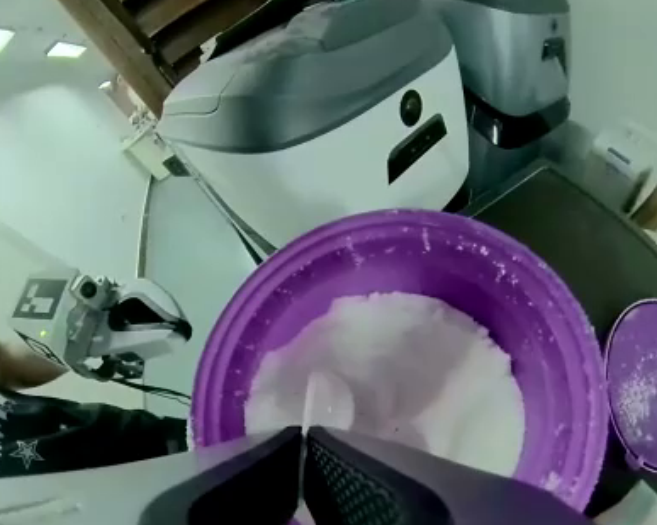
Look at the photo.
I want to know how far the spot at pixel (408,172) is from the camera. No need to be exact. around 42 cm
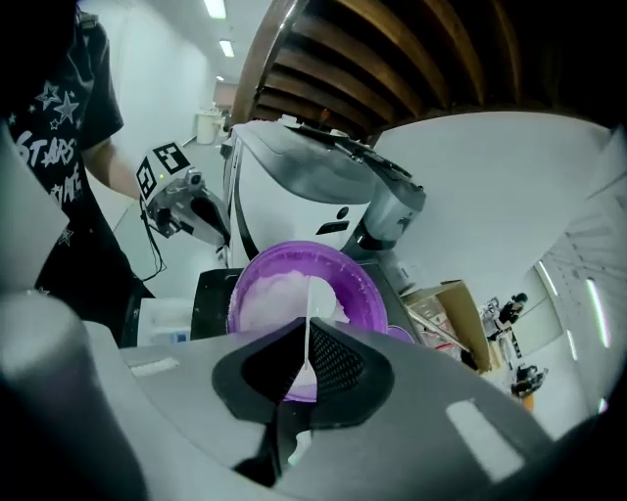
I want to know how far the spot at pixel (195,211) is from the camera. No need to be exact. around 21 cm
